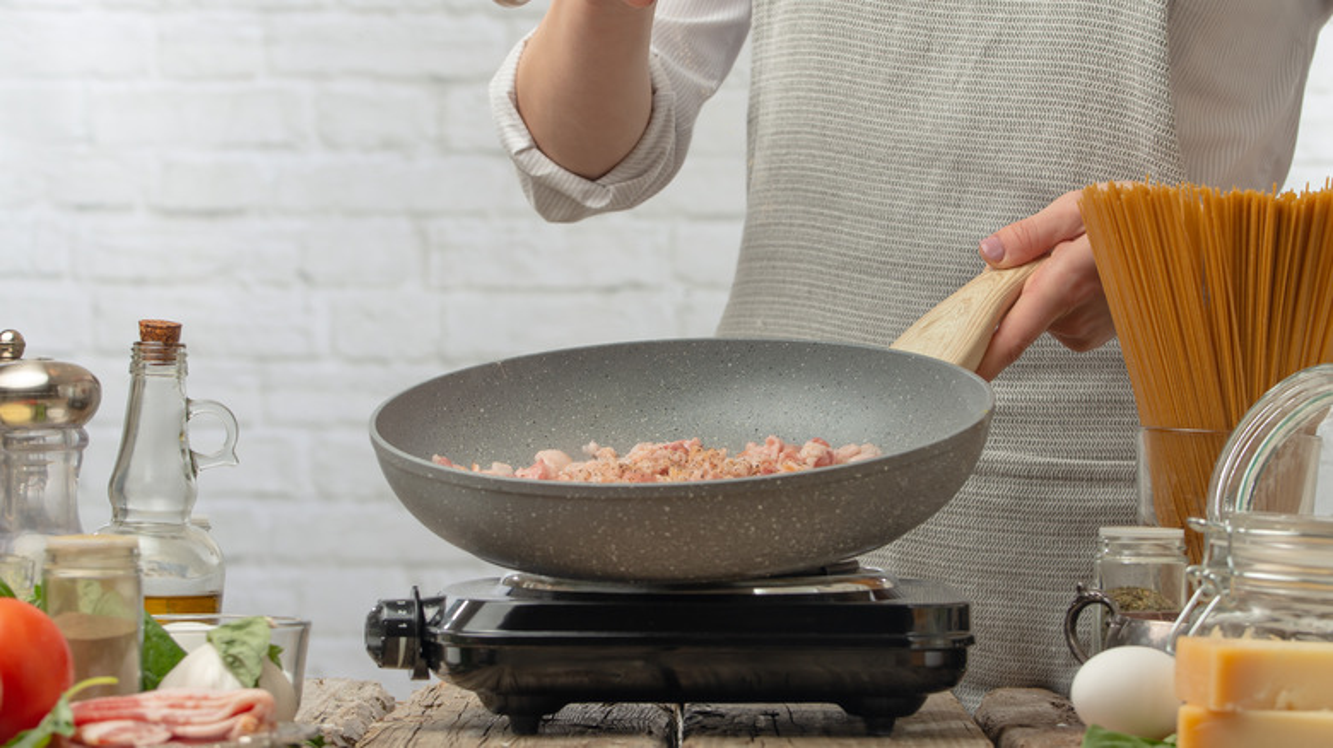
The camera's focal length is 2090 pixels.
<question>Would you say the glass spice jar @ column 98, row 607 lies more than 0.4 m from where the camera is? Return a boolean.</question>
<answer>True</answer>
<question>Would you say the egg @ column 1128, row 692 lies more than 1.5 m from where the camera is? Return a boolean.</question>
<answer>False</answer>
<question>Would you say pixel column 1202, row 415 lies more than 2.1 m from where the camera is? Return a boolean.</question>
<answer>False</answer>
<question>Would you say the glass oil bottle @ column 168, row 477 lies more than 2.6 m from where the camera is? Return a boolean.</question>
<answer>False</answer>
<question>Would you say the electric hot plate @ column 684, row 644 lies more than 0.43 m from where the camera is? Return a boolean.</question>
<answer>True</answer>
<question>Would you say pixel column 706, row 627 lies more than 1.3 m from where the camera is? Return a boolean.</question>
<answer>False</answer>
